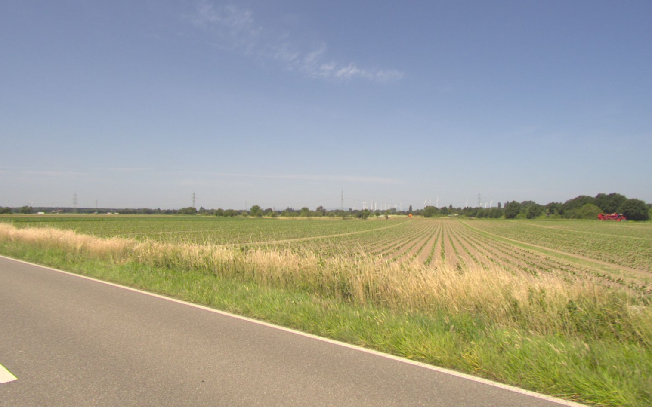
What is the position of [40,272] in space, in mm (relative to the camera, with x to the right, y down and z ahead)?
(-7118, 1666, 10546)

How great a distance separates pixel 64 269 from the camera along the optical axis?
11.1 metres

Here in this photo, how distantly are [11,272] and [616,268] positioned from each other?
23.0m

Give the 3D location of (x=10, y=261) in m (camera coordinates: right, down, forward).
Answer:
(-9.69, 1.73, 12.98)

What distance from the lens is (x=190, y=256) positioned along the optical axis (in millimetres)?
10718

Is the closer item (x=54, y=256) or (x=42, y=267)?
(x=42, y=267)

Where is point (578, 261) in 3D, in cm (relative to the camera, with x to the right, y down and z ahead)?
(1379, 309, 2389)

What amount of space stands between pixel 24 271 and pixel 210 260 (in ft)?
15.3

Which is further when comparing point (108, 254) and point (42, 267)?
point (108, 254)

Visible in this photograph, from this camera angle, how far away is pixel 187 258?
35.1 ft

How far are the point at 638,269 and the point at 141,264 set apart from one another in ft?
69.9

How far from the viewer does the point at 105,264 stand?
1177cm

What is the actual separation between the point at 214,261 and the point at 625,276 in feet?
51.1

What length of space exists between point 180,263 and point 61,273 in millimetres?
2807

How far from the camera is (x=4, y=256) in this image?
1458 centimetres

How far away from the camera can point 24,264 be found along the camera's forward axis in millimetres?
12181

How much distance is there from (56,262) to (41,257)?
133cm

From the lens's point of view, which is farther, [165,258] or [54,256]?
[54,256]

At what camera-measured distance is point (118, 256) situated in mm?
13789

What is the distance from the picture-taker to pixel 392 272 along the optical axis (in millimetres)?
14554

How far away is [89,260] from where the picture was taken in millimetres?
12611
